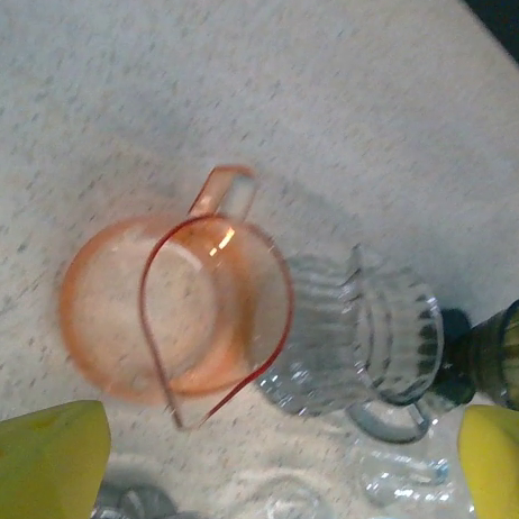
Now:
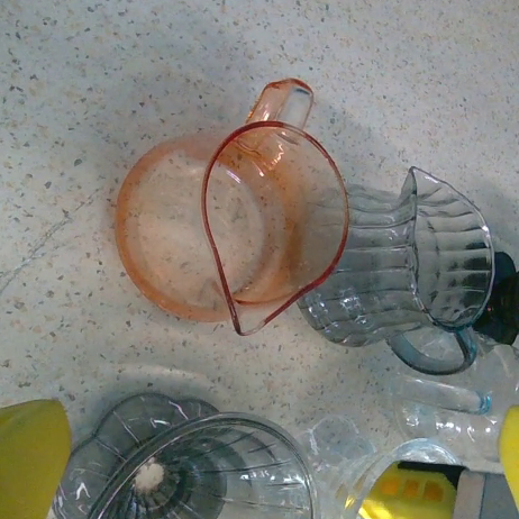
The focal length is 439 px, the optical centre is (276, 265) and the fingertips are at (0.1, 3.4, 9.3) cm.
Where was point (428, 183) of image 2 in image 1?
[374, 260]
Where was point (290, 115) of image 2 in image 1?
[234, 202]
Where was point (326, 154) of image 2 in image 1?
[270, 242]
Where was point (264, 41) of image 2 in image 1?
[216, 118]
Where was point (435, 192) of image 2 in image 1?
[382, 266]
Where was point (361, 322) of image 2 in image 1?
[314, 396]
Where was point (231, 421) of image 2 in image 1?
out of view
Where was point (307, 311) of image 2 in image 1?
[259, 386]
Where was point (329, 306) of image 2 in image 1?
[282, 379]
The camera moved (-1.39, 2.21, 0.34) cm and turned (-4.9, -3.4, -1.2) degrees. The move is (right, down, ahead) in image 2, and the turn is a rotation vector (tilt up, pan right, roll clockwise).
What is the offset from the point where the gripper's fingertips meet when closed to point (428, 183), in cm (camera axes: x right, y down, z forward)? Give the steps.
Match in image 1: (374, 260)
Lens distortion: small
With the camera's turn undone = (374, 260) rotated by (4.9, 3.4, 1.2) degrees = (403, 224)
Parallax in y = 224 - 183 = 41 px
Pixels from centre = 224 - 265 = -41 px
Depth = (focal length * move down - pixels from centre * move ahead) / parallax = (439 * 2.21 - (-41) * 0.34) / 41 = (970.19 - (-13.94)) / 41 = 984.13 / 41 = 24.0 cm
Right of the camera = (x - centre x) * depth / focal length = (428 - 276) * 24.0 / 439 = 8.3 cm
Down from the camera = (y - centre y) * depth / focal length = (183 - 265) * 24.0 / 439 = -4.5 cm
Offset = (right, down, depth) - fingertips = (8.3, -4.5, 24.0) - (0.1, 3.4, 9.3) = (8.2, -7.9, 14.7) cm
Between the fingers? no
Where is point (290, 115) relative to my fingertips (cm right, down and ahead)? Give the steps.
Match in image 1: (234, 202)
Lens distortion: small
With the camera's turn undone = (234, 202) rotated by (4.9, 3.4, 1.2) degrees = (261, 163)
Parallax in y = 163 - 115 = 48 px
Pixels from centre = 163 - 265 = -102 px
Depth = (focal length * move down - pixels from centre * move ahead) / parallax = (439 * 2.21 - (-102) * 0.34) / 48 = (970.19 - (-34.68)) / 48 = 1004.87 / 48 = 20.9 cm
Right of the camera = (x - centre x) * depth / focal length = (290 - 276) * 20.9 / 439 = 0.7 cm
Down from the camera = (y - centre y) * depth / focal length = (115 - 265) * 20.9 / 439 = -7.1 cm
Offset = (right, down, depth) - fingertips = (0.7, -7.1, 20.9) - (0.1, 3.4, 9.3) = (0.6, -10.5, 11.6) cm
Between the fingers? no
